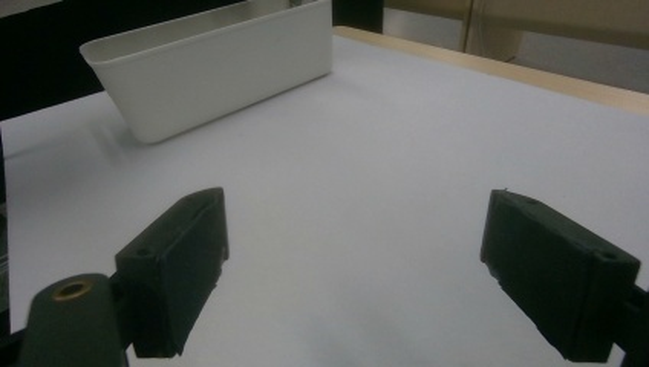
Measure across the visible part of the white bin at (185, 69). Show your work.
Physical size ~ 25.8 cm
Edges: (110, 94), (331, 38)
Size in the image = sqrt((331 - 110)**2 + (94 - 38)**2) = 228 px
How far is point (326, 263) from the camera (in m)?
0.222
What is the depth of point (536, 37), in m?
2.058
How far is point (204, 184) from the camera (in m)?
0.300
